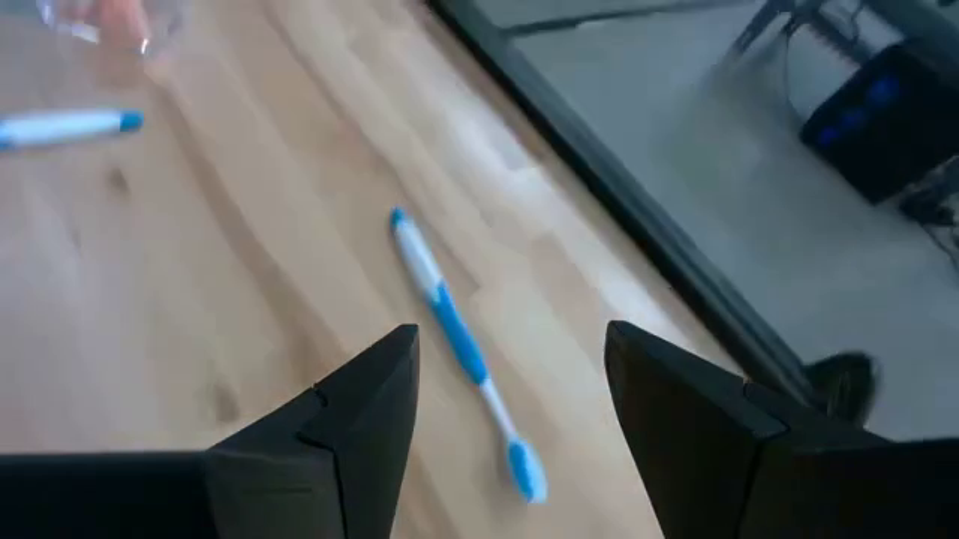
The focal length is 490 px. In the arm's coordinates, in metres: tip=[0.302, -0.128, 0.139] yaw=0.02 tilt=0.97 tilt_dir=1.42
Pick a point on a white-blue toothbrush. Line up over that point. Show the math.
White-blue toothbrush: pixel (414, 249)
Where the gripper would land: (419, 475)
Offset right in the image ~ -0.014 m
Offset up in the image ~ 0.123 m
Image right, in the arm's axes = (cos(yaw), sin(yaw)) = (cos(0.02), sin(0.02)) = (1.000, 0.020)
Image up, in the arm's axes = (-sin(yaw), cos(yaw)) = (-0.020, 1.000)
Move = offset right * image right + offset up * image up = -0.014 * (1.000, 0.020) + 0.123 * (-0.020, 1.000) = (-0.016, 0.123) m
Goal = tip + move = (0.302, -0.128) + (-0.016, 0.123) = (0.286, -0.005) m
Length of the move = sqrt((-0.016)**2 + 0.123**2) = 0.124 m
Already lined up (within 0.02 m)? 0.124 >= 0.02, so no
